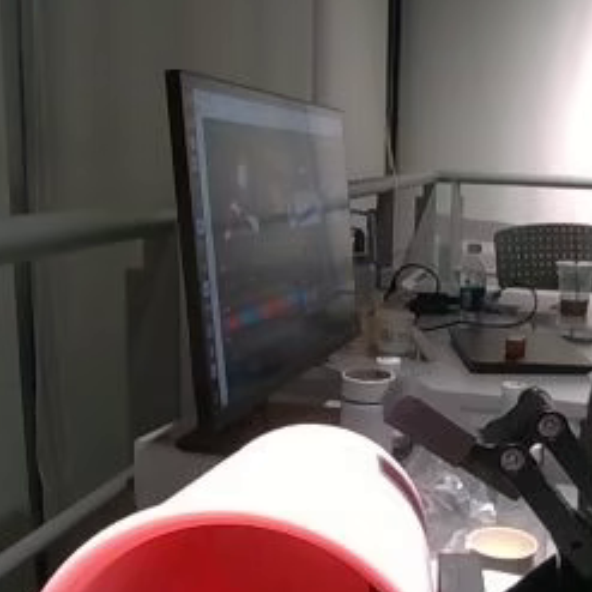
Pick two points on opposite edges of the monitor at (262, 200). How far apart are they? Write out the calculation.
Physical span ≈ 35.9 cm
Edge pixels: (253, 90), (279, 386)
Apparent span = sqrt((279 - 253)^2 + (386 - 90)^2) = 297 px
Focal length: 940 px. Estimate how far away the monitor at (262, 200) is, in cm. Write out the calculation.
Depth = focal length * physical span / apparent span = 940 * 35.9 / 297 = 113.6 cm
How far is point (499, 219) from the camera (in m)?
3.08
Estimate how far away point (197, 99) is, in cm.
93.7
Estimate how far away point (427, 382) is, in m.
1.44
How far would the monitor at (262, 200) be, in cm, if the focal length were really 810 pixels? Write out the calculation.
Depth = focal length * physical span / apparent span = 810 * 35.9 / 297 = 97.9 cm
